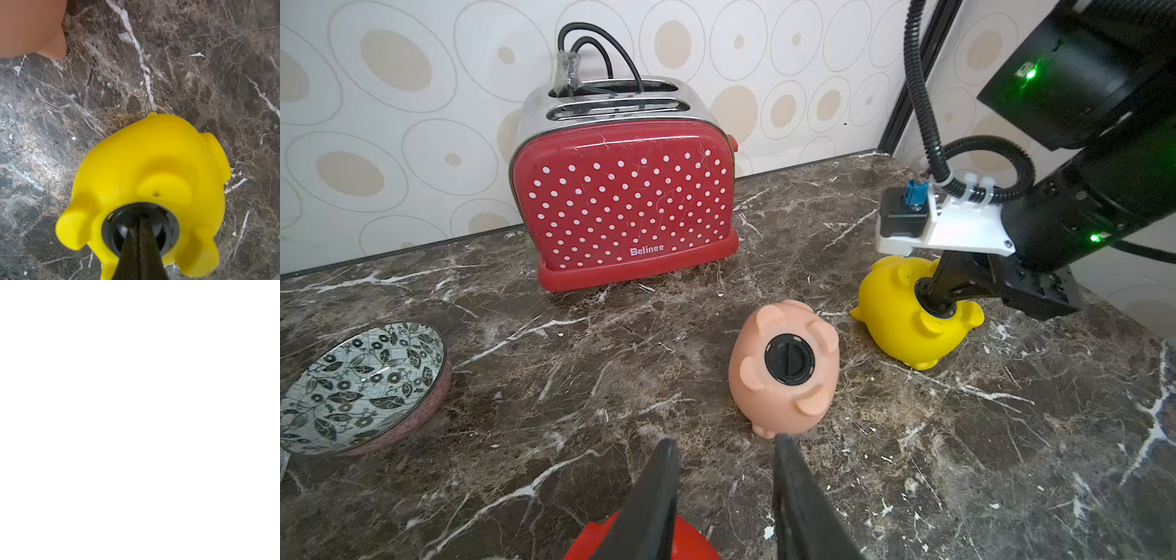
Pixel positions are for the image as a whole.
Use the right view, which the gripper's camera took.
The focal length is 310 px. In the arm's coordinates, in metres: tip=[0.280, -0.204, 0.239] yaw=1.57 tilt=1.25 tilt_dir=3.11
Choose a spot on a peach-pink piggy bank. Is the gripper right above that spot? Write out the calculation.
Peach-pink piggy bank: at (783, 373)
Where the gripper would land: (708, 540)
Gap right in the picture ≈ 0.062 m
Gap up in the picture ≈ 0.105 m
Picture right, in the arm's axes = (cos(yaw), sin(yaw)) = (cos(1.57), sin(1.57)) = (0.001, 1.000)
Picture up, in the arm's axes = (-sin(yaw), cos(yaw)) = (-1.000, 0.001)
Move = gap right × picture right + gap up × picture up = 0.062 × (0.001, 1.000) + 0.105 × (-1.000, 0.001) = (-0.105, 0.062) m
Target = tip + move = (0.280, -0.204) + (-0.105, 0.062) = (0.175, -0.142) m
Distance to move = √((-0.105)² + 0.062²) = 0.122 m
Lined up (within 0.02 m)? 0.122 ≥ 0.02, so no
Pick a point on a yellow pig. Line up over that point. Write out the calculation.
Yellow pig: at (905, 330)
Where the gripper would land: (708, 540)
Gap right in the picture ≈ 0.205 m
Gap up in the picture ≈ 0.166 m
Picture right, in the arm's axes = (cos(yaw), sin(yaw)) = (cos(1.57), sin(1.57)) = (0.001, 1.000)
Picture up, in the arm's axes = (-sin(yaw), cos(yaw)) = (-1.000, 0.001)
Move = gap right × picture right + gap up × picture up = 0.205 × (0.001, 1.000) + 0.166 × (-1.000, 0.001) = (-0.166, 0.205) m
Target = tip + move = (0.280, -0.204) + (-0.166, 0.205) = (0.114, 0.001) m
Distance to move = √((-0.166)² + 0.205²) = 0.264 m
Lined up to begin with (within 0.02 m)? 0.264 ≥ 0.02, so no
